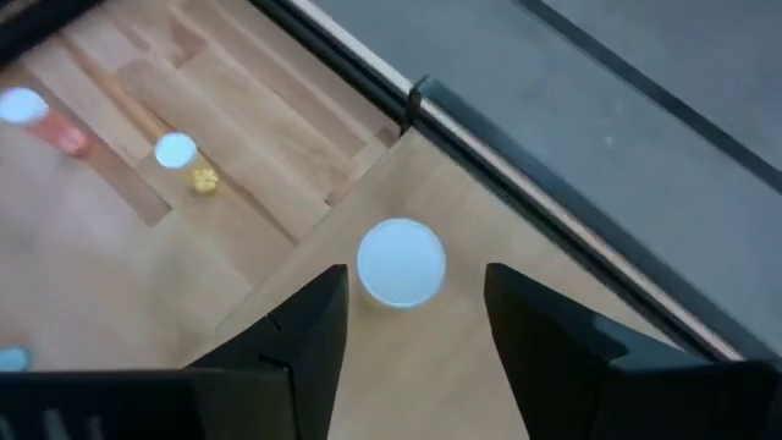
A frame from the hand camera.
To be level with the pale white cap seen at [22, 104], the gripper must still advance 0.188m.
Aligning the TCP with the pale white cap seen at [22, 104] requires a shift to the left.
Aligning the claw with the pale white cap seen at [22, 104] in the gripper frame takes 0.266m to the left and 0.032m up.
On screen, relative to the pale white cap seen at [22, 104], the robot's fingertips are lower.
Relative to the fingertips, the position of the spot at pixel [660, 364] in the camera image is lower.
